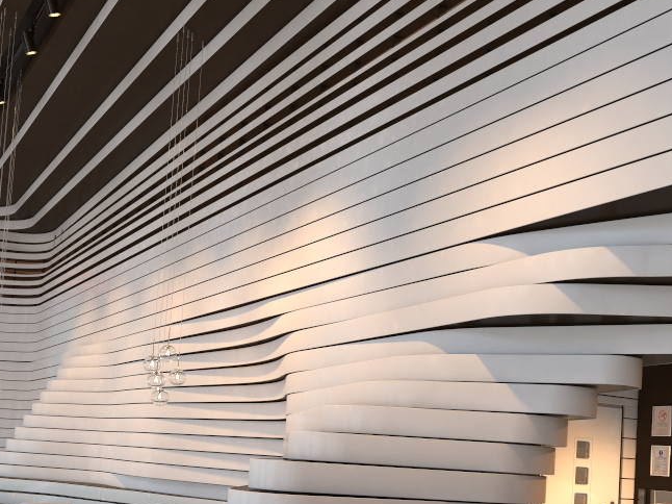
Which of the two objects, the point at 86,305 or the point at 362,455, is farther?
the point at 86,305

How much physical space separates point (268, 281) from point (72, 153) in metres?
6.43

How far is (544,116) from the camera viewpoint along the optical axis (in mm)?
5420

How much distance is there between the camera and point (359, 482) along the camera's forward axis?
16.7ft

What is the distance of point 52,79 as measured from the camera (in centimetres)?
1210

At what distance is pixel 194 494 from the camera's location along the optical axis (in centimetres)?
1041

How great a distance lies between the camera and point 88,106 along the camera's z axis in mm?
12399

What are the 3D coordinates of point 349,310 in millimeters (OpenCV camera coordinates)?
(100, 452, 7055)

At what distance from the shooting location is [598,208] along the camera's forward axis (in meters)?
4.98

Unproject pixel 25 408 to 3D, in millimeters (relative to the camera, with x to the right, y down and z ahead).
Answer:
(-5779, 2913, 17064)

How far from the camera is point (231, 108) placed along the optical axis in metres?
10.2

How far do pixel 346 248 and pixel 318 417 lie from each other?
68.3 inches

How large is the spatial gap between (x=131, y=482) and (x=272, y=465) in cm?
688

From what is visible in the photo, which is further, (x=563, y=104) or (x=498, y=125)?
(x=498, y=125)

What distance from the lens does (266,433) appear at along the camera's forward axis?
30.4 feet

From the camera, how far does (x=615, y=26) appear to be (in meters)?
5.05

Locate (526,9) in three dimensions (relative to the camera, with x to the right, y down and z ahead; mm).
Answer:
(1152, -1434, 5756)

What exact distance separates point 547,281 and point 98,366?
908 centimetres

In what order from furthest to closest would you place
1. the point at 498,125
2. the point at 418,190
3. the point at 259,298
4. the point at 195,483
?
the point at 195,483 → the point at 259,298 → the point at 418,190 → the point at 498,125

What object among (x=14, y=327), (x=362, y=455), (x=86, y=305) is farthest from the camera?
(x=14, y=327)

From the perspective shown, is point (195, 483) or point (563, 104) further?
point (195, 483)

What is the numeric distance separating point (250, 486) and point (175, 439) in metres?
5.59

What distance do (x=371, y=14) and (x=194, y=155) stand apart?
392cm
